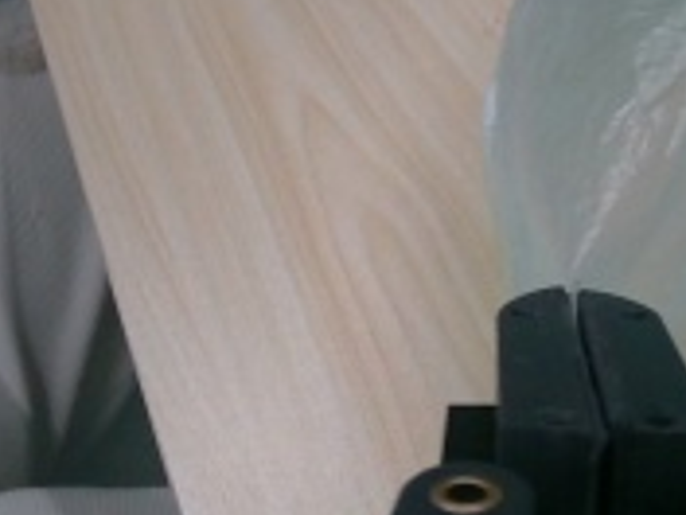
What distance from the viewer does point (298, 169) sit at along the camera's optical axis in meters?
0.235

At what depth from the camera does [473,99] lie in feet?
0.774

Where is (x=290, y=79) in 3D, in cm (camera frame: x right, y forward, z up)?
(-1.4, 25.8, 5.2)

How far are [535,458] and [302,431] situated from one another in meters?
0.111

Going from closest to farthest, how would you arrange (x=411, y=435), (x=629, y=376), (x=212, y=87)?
(x=629, y=376), (x=411, y=435), (x=212, y=87)

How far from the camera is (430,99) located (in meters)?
0.240

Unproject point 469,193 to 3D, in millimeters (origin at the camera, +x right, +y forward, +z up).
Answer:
(33, 216, 16)

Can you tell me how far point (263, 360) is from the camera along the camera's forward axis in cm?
19.9

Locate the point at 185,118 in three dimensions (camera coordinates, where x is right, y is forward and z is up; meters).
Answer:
(-0.043, 0.257, 0.039)

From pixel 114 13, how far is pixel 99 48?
1.7cm

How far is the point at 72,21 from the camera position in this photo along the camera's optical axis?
29.8cm

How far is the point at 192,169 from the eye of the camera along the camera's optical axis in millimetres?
243

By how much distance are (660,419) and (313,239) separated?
0.147 metres

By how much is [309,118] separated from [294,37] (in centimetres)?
3.7

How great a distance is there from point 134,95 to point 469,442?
0.205 metres

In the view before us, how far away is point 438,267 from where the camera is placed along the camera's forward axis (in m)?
0.203

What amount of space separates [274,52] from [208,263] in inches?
3.11

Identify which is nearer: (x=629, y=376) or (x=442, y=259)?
(x=629, y=376)

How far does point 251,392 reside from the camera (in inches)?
7.66

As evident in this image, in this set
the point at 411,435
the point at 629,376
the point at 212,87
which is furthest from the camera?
the point at 212,87

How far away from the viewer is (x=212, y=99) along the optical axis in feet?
0.850

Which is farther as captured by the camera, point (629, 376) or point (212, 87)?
point (212, 87)

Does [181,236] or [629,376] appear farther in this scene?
[181,236]
